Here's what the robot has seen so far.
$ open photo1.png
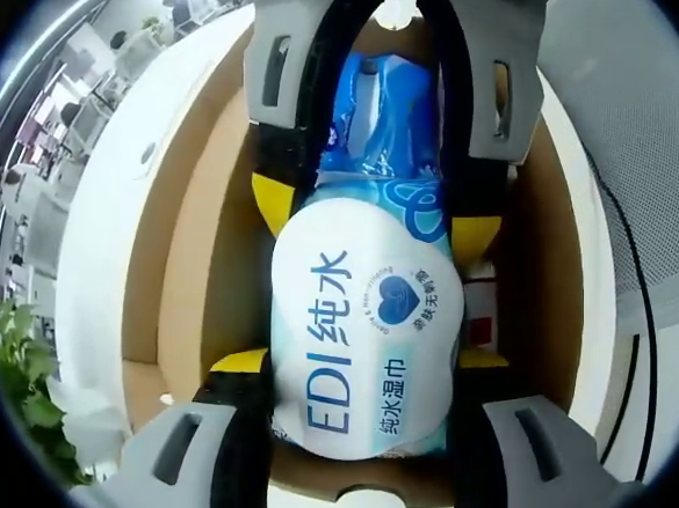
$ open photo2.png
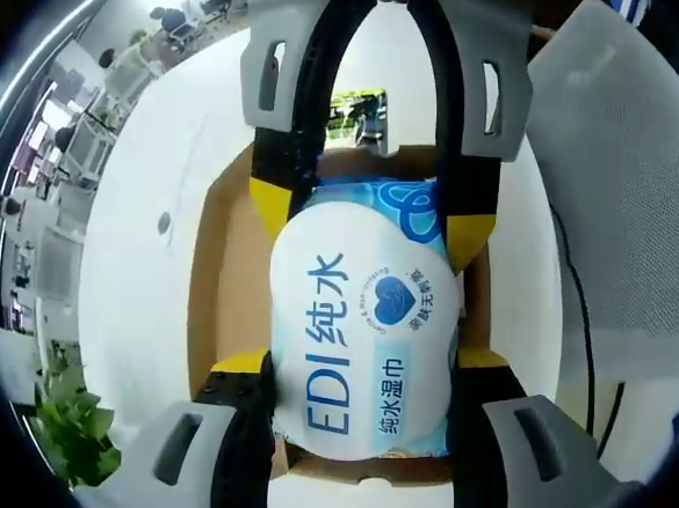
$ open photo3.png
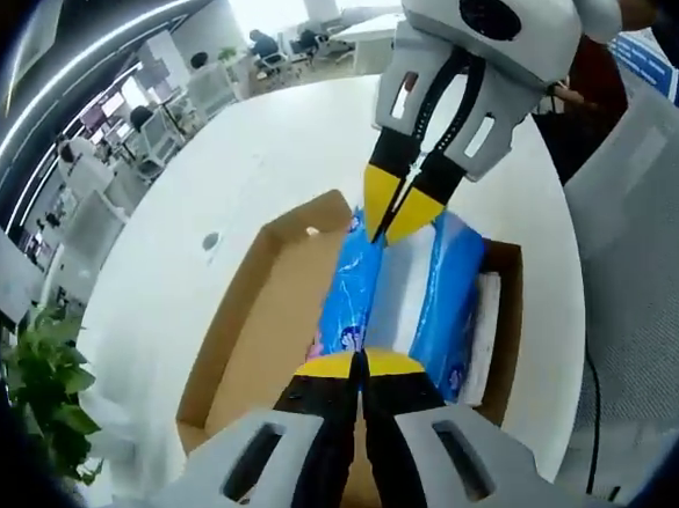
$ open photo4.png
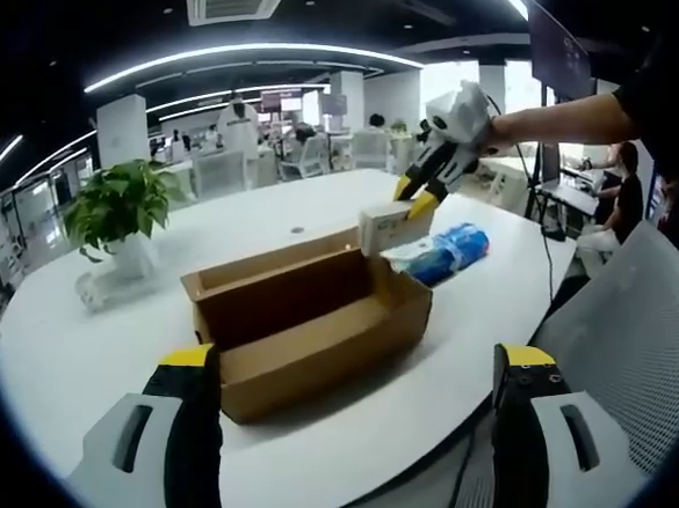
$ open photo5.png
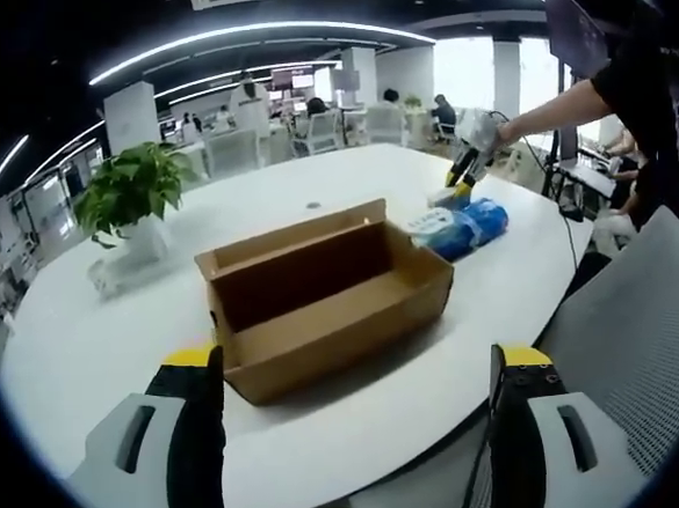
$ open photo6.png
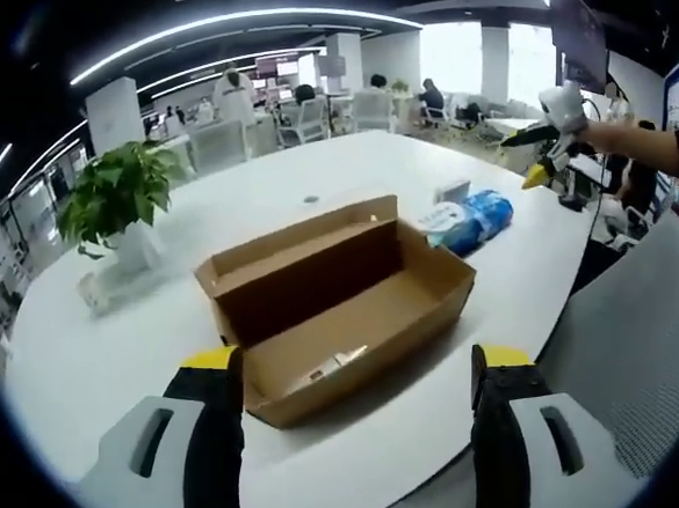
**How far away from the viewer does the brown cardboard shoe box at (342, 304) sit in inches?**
14.3 in

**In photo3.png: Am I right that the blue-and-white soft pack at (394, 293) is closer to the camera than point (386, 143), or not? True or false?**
False

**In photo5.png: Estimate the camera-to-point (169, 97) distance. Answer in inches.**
169.1 in

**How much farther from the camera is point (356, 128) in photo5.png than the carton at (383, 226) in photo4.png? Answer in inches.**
156.0 in

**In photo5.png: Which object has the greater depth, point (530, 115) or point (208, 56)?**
Point (208, 56)

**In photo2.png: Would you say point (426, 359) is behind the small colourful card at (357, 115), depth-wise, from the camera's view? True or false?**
False

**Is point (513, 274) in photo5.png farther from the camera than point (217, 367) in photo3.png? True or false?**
True

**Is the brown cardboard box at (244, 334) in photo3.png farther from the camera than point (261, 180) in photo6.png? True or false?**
False

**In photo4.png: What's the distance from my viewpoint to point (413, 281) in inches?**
12.8 in

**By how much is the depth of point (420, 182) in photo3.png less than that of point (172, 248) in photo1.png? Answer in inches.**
3.0 in

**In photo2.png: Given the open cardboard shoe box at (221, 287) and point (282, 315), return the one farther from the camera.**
The open cardboard shoe box at (221, 287)

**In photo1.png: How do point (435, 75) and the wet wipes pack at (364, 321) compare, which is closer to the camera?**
The wet wipes pack at (364, 321)

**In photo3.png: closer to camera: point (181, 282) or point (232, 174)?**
Point (181, 282)

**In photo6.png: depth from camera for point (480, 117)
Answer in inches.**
136.7 in

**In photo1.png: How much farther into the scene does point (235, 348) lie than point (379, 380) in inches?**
1.0 in

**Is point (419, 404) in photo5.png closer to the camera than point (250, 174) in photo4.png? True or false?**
True

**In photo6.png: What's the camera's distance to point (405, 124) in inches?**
148.1 in

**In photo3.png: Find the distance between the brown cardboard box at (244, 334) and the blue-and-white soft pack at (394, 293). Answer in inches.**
8.7 in

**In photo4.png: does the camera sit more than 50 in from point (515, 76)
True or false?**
True

